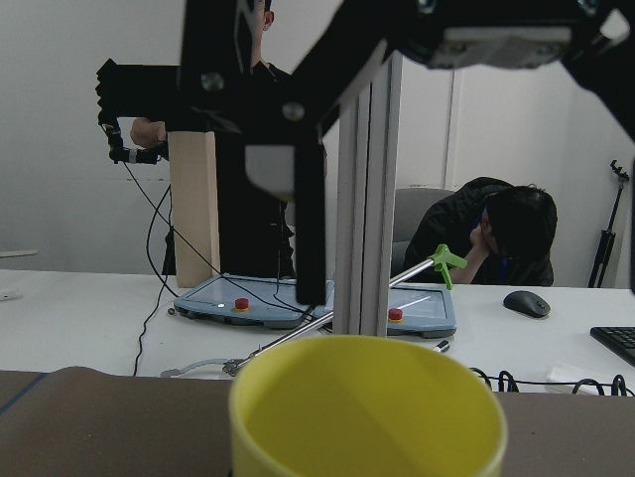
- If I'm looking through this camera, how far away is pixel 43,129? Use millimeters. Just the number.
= 2403
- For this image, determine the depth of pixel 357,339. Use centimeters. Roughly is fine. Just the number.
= 16
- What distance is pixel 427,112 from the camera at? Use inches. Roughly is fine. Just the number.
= 93
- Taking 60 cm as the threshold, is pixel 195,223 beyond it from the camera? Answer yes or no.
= yes
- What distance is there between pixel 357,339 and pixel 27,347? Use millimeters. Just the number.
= 928
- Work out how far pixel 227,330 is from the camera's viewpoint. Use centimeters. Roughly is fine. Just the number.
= 96
